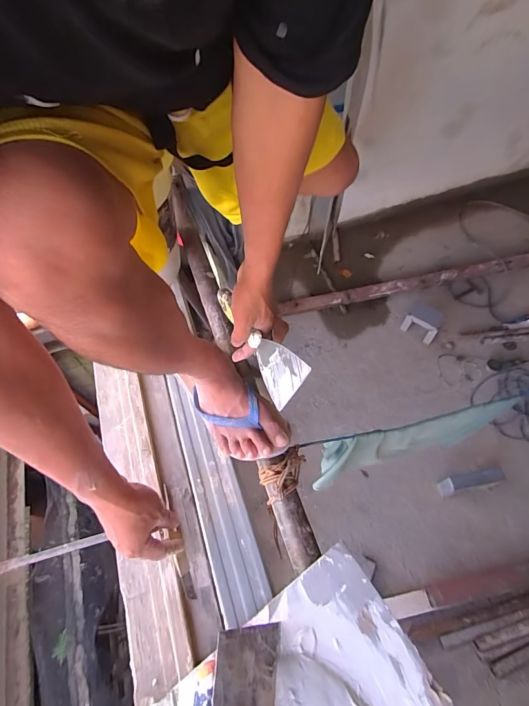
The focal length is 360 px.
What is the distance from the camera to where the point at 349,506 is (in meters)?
2.222

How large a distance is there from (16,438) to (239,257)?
1.010 metres

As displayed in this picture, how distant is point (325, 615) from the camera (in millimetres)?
495

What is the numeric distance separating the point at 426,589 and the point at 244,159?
7.634 ft

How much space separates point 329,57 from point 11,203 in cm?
27.3

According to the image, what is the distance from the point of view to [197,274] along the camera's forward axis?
826 millimetres

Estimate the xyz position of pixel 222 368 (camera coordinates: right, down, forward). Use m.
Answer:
(-0.071, 0.027, 0.607)

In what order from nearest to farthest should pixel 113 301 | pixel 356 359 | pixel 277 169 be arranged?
pixel 113 301, pixel 277 169, pixel 356 359

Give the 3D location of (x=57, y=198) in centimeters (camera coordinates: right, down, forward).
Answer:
(-13.5, -10.1, 23.6)

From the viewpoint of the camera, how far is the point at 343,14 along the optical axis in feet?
0.904

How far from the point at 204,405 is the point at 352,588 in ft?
1.170

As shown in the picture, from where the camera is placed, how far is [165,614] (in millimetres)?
522

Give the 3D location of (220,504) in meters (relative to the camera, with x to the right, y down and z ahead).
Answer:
(-0.073, 0.250, 0.597)

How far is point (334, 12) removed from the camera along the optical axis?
269 mm

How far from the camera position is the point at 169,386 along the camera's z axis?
27.50 inches

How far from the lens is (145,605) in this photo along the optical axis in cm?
54.3

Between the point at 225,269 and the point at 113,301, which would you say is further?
the point at 225,269

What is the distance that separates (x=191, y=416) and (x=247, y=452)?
0.142 metres

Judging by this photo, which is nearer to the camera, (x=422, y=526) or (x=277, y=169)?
(x=277, y=169)

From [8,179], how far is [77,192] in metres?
0.039

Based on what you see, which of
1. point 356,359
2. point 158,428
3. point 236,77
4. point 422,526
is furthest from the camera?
point 356,359

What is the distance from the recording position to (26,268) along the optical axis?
9.23 inches

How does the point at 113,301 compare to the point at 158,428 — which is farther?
the point at 158,428
